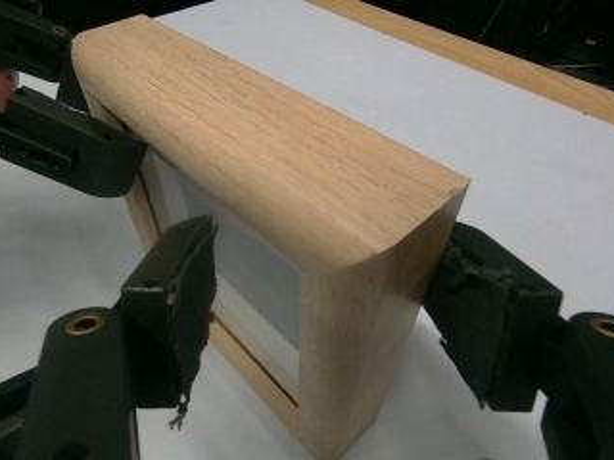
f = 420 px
In this image, the depth of the spot at (591, 265) is roughly 221 mm.
The depth of the spot at (563, 144) is 294 mm.
The spot at (58, 46) has a depth from the camera of 147 mm.
